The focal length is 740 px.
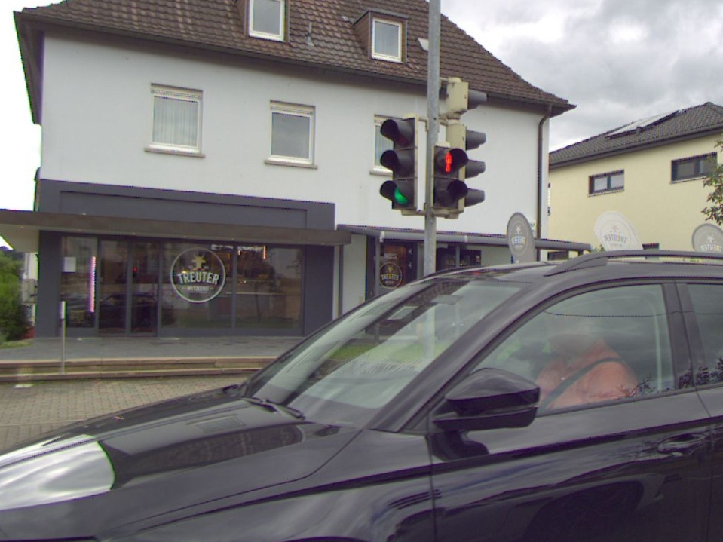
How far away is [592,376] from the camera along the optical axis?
8.85 ft

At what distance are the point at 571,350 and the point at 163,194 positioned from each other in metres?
15.2

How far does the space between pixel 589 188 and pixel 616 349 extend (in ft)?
91.5

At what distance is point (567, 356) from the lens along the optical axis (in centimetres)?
288

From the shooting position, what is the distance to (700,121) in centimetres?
2395

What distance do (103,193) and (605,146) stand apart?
62.1 ft

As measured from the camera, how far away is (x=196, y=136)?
17.4m

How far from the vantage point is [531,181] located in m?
20.6

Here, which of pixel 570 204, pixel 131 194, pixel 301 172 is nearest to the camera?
pixel 131 194

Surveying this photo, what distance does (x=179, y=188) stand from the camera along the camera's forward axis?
17217mm

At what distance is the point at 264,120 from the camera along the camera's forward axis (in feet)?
58.8

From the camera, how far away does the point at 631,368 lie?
269 cm

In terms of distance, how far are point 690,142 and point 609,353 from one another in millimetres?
24741

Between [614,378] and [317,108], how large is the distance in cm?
1643

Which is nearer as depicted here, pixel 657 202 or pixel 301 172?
pixel 301 172

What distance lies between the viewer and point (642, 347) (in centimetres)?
273

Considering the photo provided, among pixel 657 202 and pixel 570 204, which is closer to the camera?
pixel 657 202

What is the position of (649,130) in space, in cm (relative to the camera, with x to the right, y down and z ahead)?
(1063, -496, 2643)

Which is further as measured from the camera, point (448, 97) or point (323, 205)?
point (323, 205)

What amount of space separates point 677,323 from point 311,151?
16.2 meters

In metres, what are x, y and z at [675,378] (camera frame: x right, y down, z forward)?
(1.14, 0.38, 2.58)

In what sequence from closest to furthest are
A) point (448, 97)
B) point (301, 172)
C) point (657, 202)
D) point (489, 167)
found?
point (448, 97) < point (301, 172) < point (489, 167) < point (657, 202)

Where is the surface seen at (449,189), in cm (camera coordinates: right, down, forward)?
(81, -71, 669)
